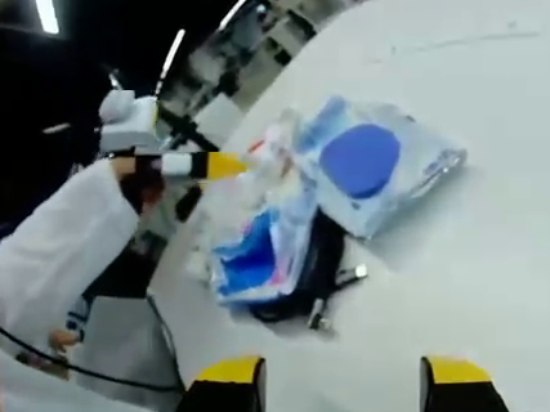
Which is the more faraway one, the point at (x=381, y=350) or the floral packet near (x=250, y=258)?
The floral packet near (x=250, y=258) lies farther out.

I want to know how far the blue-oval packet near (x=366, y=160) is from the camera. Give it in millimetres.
About 240 millimetres.

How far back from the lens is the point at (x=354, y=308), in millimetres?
Roughly 180 millimetres from the viewpoint.

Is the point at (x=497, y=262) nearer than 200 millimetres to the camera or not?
yes

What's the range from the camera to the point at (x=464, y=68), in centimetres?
Depth: 22.2 centimetres.

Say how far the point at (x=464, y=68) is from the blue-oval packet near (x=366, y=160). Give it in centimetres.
It comes to 16.6 centimetres.

